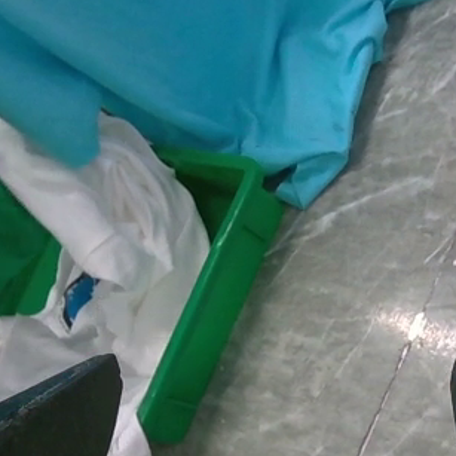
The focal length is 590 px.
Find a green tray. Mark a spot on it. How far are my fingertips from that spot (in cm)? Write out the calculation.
Where the fingertips would meet: at (281, 371), depth ≈ 14.9 cm
Green tray: at (239, 211), depth ≈ 44.9 cm
Ahead = object depth − fingertip depth = 44.9 − 14.9 = 30.0 cm
Right of the fingertips ≈ -4.3 cm
Down from the fingertips ≈ -8.5 cm
Distance = √(ahead² + right² + down²) = √(30.0² + (-4.3)² + (-8.5)²) = 31.5 cm
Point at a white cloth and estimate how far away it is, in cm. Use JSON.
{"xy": [124, 220], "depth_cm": 48.4}
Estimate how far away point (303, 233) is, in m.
0.485
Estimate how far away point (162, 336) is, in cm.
50.2
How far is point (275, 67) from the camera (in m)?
0.559
